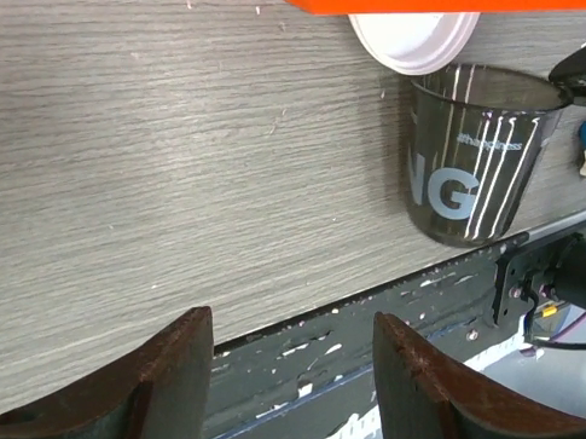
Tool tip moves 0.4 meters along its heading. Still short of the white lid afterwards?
Nope
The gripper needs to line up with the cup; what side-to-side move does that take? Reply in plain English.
It comes to 0.104 meters right.
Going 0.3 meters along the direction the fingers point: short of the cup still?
Nope
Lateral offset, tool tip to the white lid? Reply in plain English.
Best guess: 0.069 meters right.
